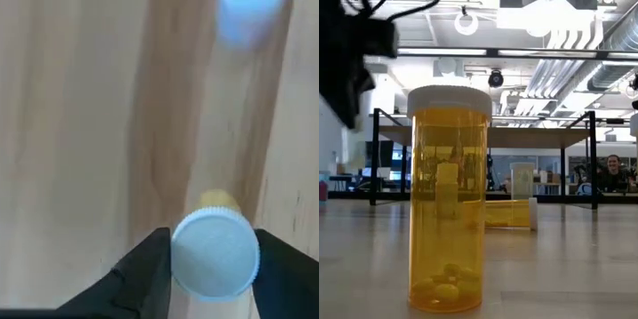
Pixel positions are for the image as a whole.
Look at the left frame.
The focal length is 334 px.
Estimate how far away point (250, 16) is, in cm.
16.0
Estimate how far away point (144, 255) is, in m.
0.082
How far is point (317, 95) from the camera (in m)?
0.208
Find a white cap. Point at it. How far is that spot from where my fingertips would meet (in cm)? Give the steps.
Where the fingertips would meet: pixel (216, 245), depth ≈ 11.0 cm
White cap: pixel (213, 254), depth ≈ 9.3 cm
Ahead = object depth − fingertip depth = 9.3 − 11.0 = -1.7 cm
Right of the fingertips ≈ -0.2 cm
Down from the fingertips ≈ 0.0 cm
Distance = √(ahead² + right² + down²) = √((-1.7)² + (-0.2)² + 0.0²) = 1.7 cm
